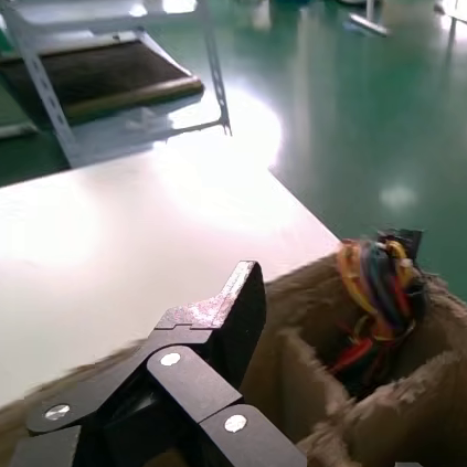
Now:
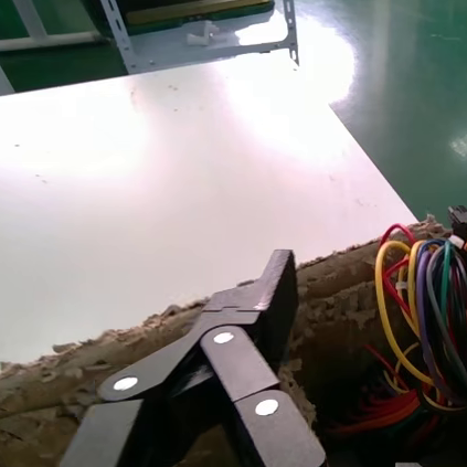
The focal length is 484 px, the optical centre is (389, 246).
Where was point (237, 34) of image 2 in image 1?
[172, 117]
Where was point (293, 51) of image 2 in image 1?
[226, 127]
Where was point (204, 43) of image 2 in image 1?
[143, 128]
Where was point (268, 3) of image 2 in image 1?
[199, 87]
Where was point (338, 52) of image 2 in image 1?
[267, 122]
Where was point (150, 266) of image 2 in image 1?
[135, 323]
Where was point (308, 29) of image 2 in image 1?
[236, 103]
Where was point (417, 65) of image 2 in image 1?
[342, 127]
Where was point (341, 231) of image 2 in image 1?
hidden
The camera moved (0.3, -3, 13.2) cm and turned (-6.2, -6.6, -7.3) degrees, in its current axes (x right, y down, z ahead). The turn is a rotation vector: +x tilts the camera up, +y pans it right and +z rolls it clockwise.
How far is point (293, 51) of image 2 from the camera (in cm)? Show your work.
Match in image 1: (226, 127)
Lens distortion: small
Without the rotation = (226, 127) rotated by (6.2, 6.6, 7.3) degrees = (301, 58)
Shift in x = 301 − 293 = 8 px, too small to triangulate
Estimated depth ≈ 151.5 cm
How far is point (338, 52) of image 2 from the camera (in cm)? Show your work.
Match in image 1: (267, 122)
Lens distortion: small
Without the rotation = (267, 122) rotated by (6.2, 6.6, 7.3) degrees = (342, 56)
Shift in x = 342 − 338 = 4 px, too small to triangulate
Estimated depth ≈ 223.5 cm
